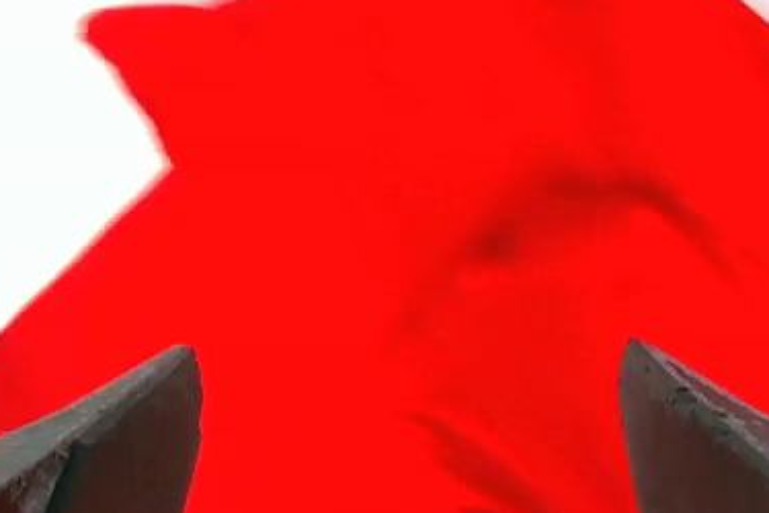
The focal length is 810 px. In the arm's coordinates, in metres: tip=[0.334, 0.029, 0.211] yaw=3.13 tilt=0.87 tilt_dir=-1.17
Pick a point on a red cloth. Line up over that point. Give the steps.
Red cloth: at (484, 152)
Where the gripper would land: (619, 262)
Error right in the picture ≈ -0.057 m
Error up in the picture ≈ 0.042 m
Picture right, in the arm's axes = (cos(yaw), sin(yaw)) = (cos(3.13), sin(3.13)) = (-1.000, 0.012)
Picture up, in the arm's axes = (-sin(yaw), cos(yaw)) = (-0.012, -1.000)
Move = error right · picture right + error up · picture up = -0.057 · (-1.000, 0.012) + 0.042 · (-0.012, -1.000) = (0.056, -0.043) m
Target = tip + move = (0.334, 0.029) + (0.056, -0.043) = (0.390, -0.014) m
Distance to move = √(0.056² + (-0.043)²) = 0.071 m
Already lined up (within 0.02 m)? 0.071 ≥ 0.02, so no
